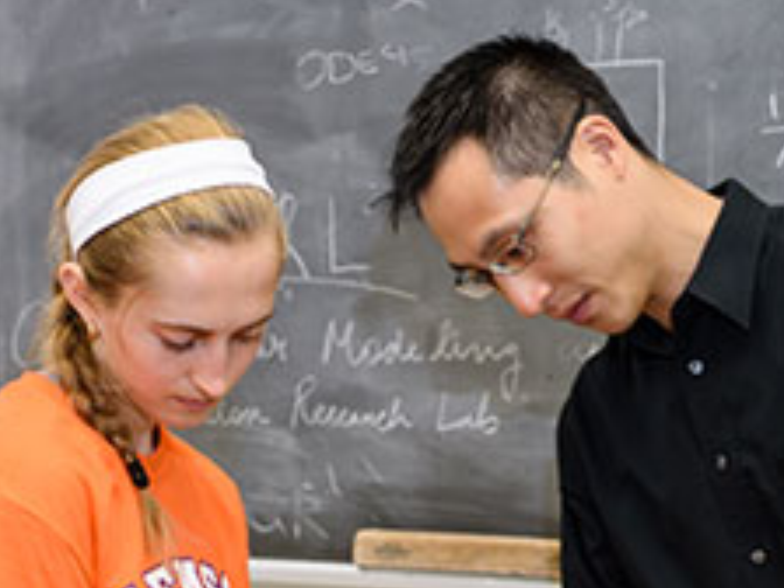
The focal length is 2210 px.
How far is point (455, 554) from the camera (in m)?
2.906
